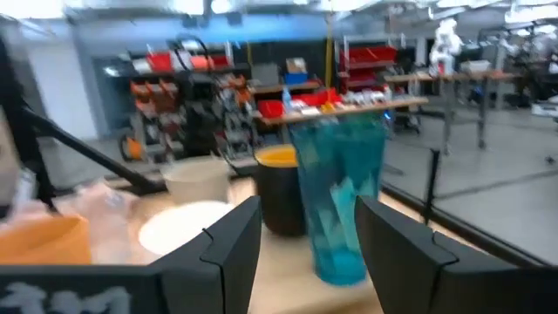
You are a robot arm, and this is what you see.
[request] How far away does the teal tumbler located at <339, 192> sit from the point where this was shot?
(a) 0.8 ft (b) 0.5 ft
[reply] a
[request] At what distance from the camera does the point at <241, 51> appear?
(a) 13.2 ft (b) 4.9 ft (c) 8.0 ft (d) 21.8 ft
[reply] a
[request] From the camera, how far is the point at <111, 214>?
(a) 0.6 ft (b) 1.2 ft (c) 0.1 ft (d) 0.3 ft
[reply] b
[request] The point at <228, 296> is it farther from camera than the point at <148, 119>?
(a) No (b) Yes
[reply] a
